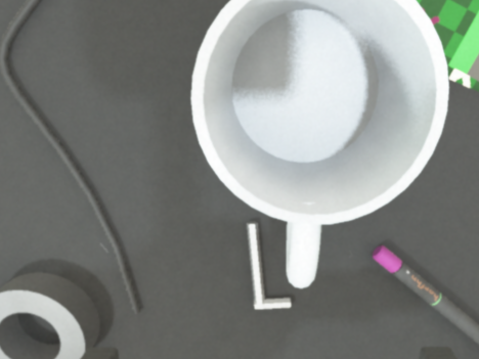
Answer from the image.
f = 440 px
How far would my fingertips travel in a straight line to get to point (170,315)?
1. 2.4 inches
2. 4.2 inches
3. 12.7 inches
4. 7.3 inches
2.
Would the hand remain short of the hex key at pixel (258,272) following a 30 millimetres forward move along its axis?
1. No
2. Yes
2.
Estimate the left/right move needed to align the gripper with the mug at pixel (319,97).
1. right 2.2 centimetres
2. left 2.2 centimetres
1.
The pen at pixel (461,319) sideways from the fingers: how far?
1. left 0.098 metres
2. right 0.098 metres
2.
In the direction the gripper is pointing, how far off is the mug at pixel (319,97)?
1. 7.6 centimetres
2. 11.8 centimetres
1.
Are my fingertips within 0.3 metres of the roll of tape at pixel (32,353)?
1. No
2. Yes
2.
